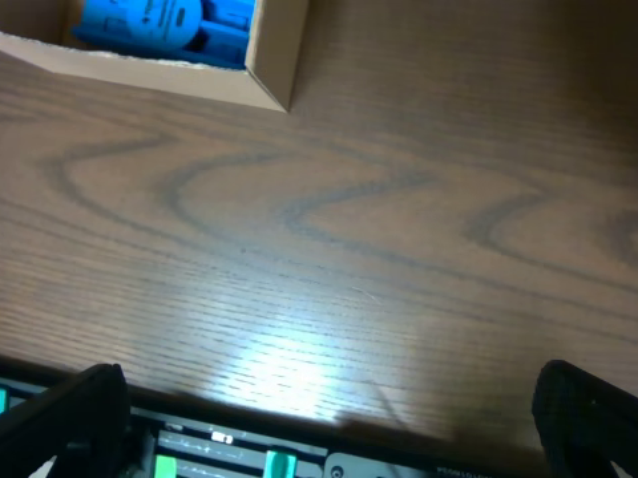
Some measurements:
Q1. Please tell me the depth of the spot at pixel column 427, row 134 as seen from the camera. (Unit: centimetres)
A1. approximately 31.0 centimetres

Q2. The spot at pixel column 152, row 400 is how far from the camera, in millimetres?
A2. approximately 347 millimetres

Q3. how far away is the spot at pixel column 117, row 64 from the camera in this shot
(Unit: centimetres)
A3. approximately 25.4 centimetres

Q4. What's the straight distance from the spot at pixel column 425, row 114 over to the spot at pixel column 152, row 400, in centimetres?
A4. approximately 30.6 centimetres

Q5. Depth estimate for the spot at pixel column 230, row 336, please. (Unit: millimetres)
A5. approximately 337 millimetres

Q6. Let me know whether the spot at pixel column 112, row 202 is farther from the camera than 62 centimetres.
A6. no

